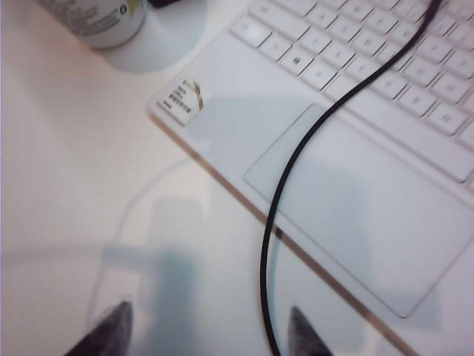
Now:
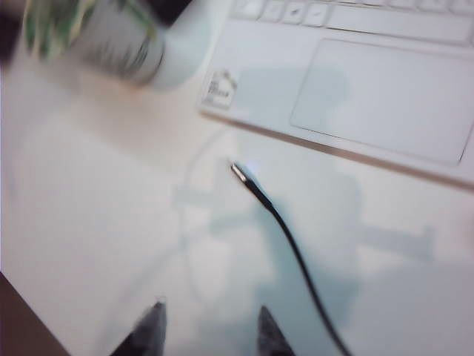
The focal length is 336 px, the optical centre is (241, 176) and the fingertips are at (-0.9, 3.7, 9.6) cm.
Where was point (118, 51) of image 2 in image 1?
[82, 1]
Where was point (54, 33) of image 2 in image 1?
out of view
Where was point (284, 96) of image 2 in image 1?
[249, 144]
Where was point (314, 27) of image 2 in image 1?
[311, 88]
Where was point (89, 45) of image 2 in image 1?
out of view
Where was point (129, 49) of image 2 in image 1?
[98, 5]
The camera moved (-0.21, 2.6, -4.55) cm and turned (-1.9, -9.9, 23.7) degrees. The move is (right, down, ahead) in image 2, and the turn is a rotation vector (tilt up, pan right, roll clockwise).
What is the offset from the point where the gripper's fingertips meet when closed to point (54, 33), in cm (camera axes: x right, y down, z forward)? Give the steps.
Match in image 1: out of view, so can't triangulate
Estimated depth ~ 25.5 cm
Right of the camera = (x - centre x) * depth / focal length = (54 - 241) * 25.5 / 336 = -14.2 cm
Down from the camera = (y - centre y) * depth / focal length = (33 - 176) * 25.5 / 336 = -10.9 cm
From the fingertips = (right, down, depth) - fingertips = (-14.2, -10.9, 25.5) - (-0.9, 3.7, 9.6) = (-13.3, -14.6, 15.9) cm
Is that point where the fingertips would close? no
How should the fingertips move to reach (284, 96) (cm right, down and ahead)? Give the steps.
Match in image 1: (249, 144)
Lens distortion: small
Corrected for the turn = (249, 144) rotated by (1.9, 9.9, -23.7) degrees = (290, 120)
Shift in y = 120 - 96 = 24 px
Pixels from centre = 120 - 176 = -56 px
Depth = (focal length * move down - pixels from centre * move ahead) / shift = (336 * 2.6 - (-56) * (-4.55)) / 24 = (873.6 - 254.8) / 24 = 618.8 / 24 = 25.8 cm
Right of the camera = (x - centre x) * depth / focal length = (284 - 241) * 25.8 / 336 = 3.3 cm
Down from the camera = (y - centre y) * depth / focal length = (96 - 176) * 25.8 / 336 = -6.1 cm
From the fingertips = (right, down, depth) - fingertips = (3.3, -6.1, 25.8) - (-0.9, 3.7, 9.6) = (4.2, -9.8, 16.2) cm
Is that point where the fingertips would close? no
